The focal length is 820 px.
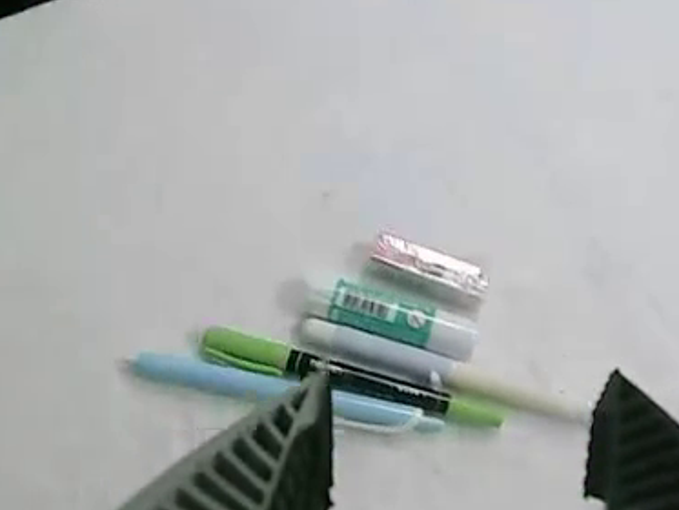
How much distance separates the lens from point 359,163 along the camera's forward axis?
44.3 cm

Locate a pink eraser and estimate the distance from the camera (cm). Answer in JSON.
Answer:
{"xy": [430, 266], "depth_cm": 40.7}

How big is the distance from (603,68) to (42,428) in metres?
0.363

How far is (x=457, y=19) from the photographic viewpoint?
495 mm

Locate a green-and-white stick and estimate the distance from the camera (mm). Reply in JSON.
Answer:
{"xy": [383, 314], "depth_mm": 389}

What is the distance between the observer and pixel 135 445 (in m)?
0.368

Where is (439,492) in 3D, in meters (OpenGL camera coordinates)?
(0.045, -0.105, -0.367)

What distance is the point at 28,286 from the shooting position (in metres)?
0.398

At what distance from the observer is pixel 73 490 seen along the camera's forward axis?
35.8 cm

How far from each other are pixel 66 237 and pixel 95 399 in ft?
0.277

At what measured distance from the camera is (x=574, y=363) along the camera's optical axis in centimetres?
39.8

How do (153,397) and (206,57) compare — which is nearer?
(153,397)

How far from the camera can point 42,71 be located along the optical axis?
453 mm

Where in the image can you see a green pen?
(337, 368)

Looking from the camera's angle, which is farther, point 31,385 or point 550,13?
point 550,13

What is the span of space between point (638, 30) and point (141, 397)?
36.4 cm

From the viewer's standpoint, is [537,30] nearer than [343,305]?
No

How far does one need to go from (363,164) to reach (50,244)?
16.3cm

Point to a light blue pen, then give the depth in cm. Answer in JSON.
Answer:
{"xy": [246, 385], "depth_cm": 37.7}

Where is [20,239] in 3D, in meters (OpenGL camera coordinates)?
(-0.155, 0.008, -0.409)

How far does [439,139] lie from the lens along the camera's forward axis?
453mm
